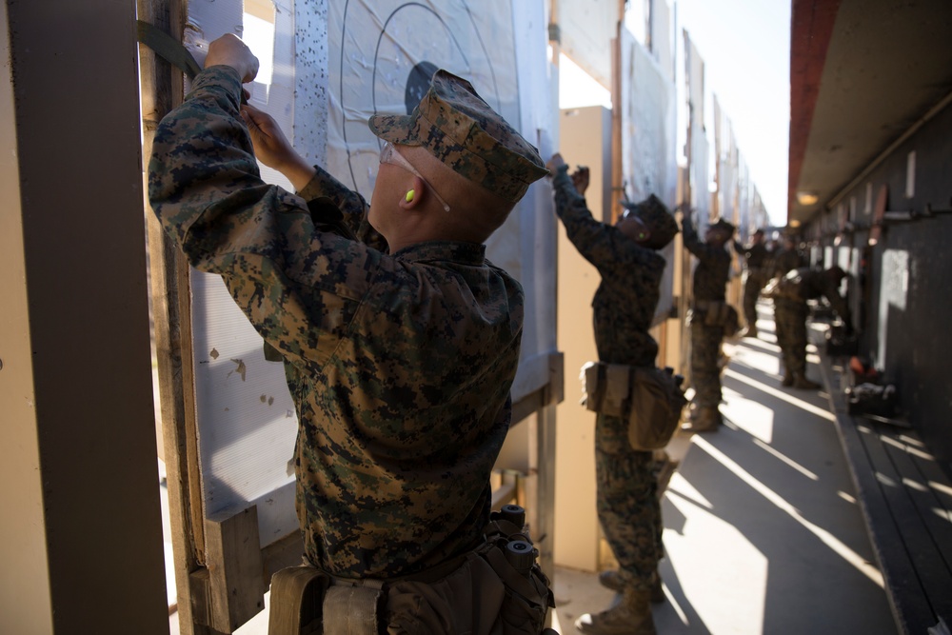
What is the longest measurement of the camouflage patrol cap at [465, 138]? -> Looks like 26.9 cm.
